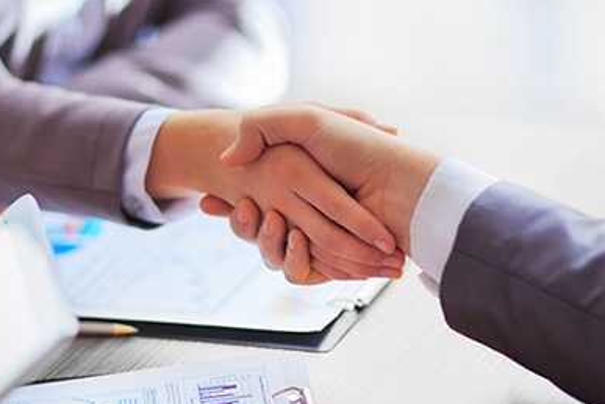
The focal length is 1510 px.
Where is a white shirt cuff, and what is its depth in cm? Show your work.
Pixel: (443, 213)
Endpoints: (421, 266), (465, 163)
Size in pixels = √((465 - 421)² + (266 - 163)²) = 112 px
Real size ≈ 8.1 cm
Depth = focal length × real size / size in pixels = 1510 × 8.1 / 112 = 109.2 cm
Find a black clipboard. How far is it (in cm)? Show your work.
Pixel: (269, 335)
Endpoints: (82, 320), (385, 288)
Size in pixels = √((385 - 82)² + (320 - 288)²) = 305 px
Real size ≈ 23.3 cm
Depth = focal length × real size / size in pixels = 1510 × 23.3 / 305 = 115.4 cm
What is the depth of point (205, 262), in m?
1.279
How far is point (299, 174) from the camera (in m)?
1.207
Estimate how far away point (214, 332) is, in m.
1.163
